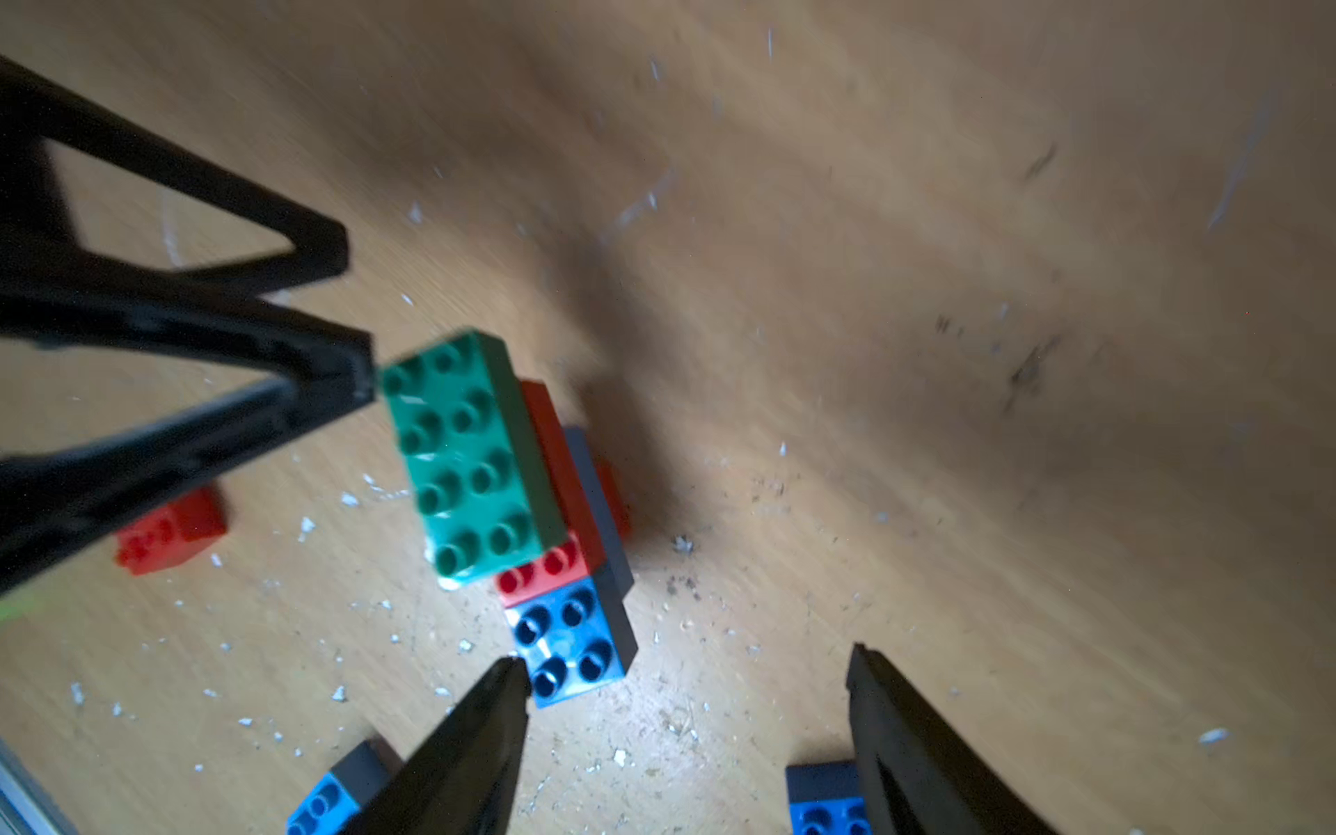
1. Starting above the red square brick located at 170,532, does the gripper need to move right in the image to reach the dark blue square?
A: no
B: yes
B
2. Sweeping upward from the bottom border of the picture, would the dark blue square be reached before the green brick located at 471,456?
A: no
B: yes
B
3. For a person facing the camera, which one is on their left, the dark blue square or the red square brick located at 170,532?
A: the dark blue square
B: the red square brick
A
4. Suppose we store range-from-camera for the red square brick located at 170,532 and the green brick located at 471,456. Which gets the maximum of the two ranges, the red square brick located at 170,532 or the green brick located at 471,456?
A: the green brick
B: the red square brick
B
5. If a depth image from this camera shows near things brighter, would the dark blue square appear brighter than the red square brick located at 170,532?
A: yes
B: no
A
